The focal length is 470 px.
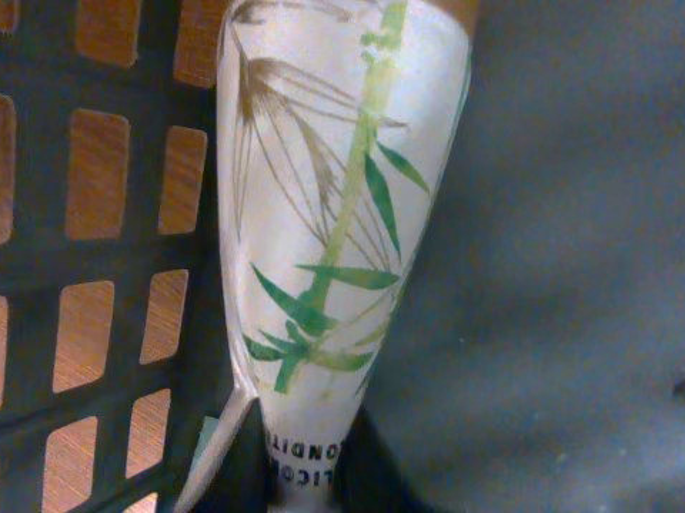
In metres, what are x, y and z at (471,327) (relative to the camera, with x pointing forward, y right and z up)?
(0.113, 0.031, -0.017)

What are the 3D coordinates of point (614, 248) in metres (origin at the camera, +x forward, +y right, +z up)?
(0.100, 0.056, 0.002)

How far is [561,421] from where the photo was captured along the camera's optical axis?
10.8 cm

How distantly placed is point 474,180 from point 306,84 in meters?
0.051

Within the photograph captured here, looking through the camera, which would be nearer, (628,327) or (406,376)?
(628,327)

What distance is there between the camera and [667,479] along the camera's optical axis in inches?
3.99

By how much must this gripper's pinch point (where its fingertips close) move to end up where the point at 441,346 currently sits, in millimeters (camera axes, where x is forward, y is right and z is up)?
(22, 32, 11)

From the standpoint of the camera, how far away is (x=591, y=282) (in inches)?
4.02

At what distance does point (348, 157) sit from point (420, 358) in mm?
64

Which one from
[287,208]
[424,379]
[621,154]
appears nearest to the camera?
[287,208]

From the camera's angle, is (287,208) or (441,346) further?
(441,346)

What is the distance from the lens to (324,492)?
0.079 meters

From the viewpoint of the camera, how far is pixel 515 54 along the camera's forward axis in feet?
0.337

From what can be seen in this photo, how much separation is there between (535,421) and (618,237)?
45mm

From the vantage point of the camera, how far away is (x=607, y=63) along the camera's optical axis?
9.6 cm

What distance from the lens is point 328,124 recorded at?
0.244ft

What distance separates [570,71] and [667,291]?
4.9cm

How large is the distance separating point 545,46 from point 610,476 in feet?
0.311

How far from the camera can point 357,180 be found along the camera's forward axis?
76 mm

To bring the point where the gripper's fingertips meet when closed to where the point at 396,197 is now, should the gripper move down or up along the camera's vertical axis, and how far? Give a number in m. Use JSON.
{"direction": "up", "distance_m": 0.044}

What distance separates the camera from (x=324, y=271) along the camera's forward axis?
0.076 m

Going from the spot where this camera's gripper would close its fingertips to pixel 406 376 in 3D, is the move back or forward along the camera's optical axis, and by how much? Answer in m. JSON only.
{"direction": "forward", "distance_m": 0.027}

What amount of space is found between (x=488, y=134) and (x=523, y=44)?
0.064ft

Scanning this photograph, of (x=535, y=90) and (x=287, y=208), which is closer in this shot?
(x=287, y=208)

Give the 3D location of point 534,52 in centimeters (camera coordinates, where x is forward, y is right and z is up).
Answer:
(10.1, 4.1, 4.4)

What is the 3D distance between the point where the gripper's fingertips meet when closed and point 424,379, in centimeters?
3.8

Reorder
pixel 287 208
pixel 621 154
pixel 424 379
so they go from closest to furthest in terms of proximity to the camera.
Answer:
1. pixel 287 208
2. pixel 621 154
3. pixel 424 379
